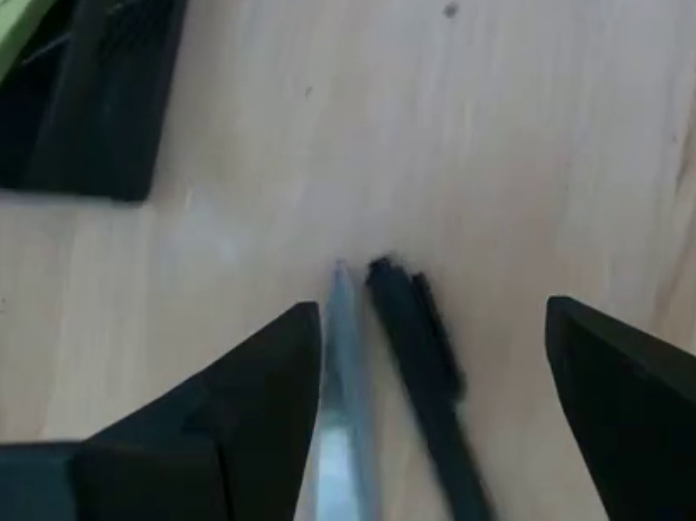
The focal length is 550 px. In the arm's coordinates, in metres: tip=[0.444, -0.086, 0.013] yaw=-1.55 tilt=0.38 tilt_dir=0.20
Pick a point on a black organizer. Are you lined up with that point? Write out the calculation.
Black organizer: at (89, 82)
Spot straight below the gripper: (427, 308)
Error right in the picture ~ -0.071 m
Error up in the picture ~ 0.048 m
Picture right, in the arm's axes = (cos(yaw), sin(yaw)) = (cos(-1.55), sin(-1.55)) = (0.021, -1.000)
Picture up, in the arm's axes = (-sin(yaw), cos(yaw)) = (1.000, 0.021)
Move = error right * picture right + error up * picture up = -0.071 * (0.021, -1.000) + 0.048 * (1.000, 0.021) = (0.047, 0.072) m
Target = tip + move = (0.444, -0.086) + (0.047, 0.072) = (0.491, -0.014) m
Length of the move = sqrt(0.047**2 + 0.072**2) = 0.086 m
Lined up (within 0.02 m)? 0.086 >= 0.02, so no
